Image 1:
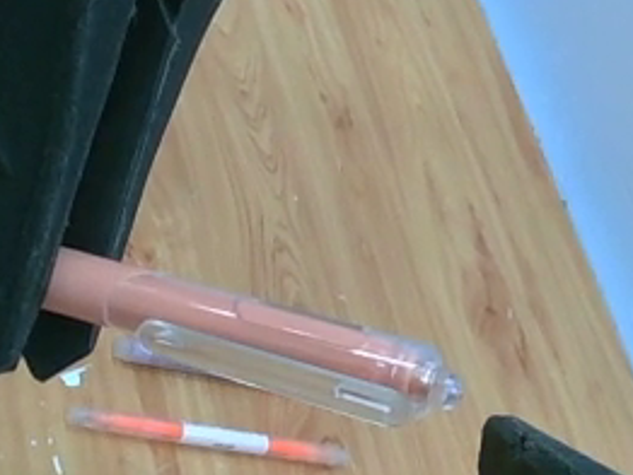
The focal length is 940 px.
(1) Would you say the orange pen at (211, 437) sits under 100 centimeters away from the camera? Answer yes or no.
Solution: yes
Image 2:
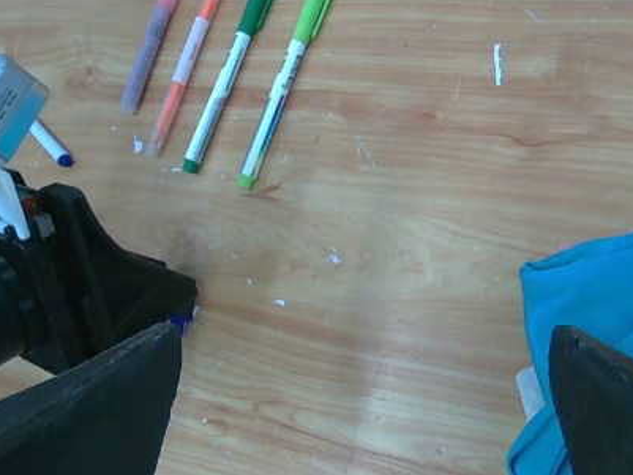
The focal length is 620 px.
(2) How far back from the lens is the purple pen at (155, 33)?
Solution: about 45.2 centimeters
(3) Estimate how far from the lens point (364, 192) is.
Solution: about 36.3 centimeters
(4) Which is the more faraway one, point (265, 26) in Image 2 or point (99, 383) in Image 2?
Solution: point (265, 26) in Image 2
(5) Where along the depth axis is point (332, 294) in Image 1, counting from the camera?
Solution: about 53.7 centimeters
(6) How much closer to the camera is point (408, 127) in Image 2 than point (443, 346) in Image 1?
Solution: 22.4 centimeters
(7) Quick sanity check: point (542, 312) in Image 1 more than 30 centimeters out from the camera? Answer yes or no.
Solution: yes
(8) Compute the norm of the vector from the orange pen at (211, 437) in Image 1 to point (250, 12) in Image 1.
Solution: about 31.8 centimeters
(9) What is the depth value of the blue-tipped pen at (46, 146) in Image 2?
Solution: about 47.7 centimeters
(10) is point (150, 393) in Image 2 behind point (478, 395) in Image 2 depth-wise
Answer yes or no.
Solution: no
